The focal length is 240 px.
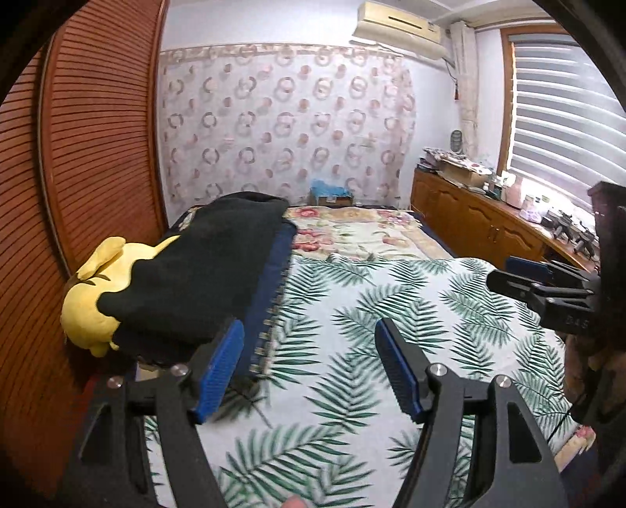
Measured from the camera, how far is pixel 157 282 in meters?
0.209

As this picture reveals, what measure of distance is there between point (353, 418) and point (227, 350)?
18.5 centimetres

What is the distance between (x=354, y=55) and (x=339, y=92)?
41.9cm

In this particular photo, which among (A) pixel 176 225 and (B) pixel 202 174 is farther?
(B) pixel 202 174

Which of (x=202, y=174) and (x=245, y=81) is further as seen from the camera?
(x=202, y=174)

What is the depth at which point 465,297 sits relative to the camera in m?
0.375

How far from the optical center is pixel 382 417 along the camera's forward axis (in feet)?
0.667

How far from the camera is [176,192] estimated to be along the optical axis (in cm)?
191.2

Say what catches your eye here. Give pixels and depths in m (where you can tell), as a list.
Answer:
- yellow plush toy [93,296]
- folded black garment [202,270]: 0.231 m
- folded navy garment [270,273]: 0.266 m
- wooden sideboard [488,223]: 1.305 m
- floral quilt [352,234]: 1.243 m
- slatted wooden wardrobe [78,156]

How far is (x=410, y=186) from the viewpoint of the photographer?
2236 mm

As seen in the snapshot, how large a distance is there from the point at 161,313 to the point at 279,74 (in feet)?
6.896

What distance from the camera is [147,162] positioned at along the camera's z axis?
898mm

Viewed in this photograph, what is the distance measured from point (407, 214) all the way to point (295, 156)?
1071 mm

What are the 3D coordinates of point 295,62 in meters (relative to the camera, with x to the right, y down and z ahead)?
(-0.124, -1.653, 1.504)

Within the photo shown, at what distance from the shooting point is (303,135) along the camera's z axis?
1868 mm

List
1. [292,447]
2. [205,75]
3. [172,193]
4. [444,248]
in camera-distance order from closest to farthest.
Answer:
[292,447], [444,248], [205,75], [172,193]

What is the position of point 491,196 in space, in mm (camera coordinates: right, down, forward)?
(1411, -491, 1422)

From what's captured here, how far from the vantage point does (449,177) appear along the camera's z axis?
170.1 centimetres
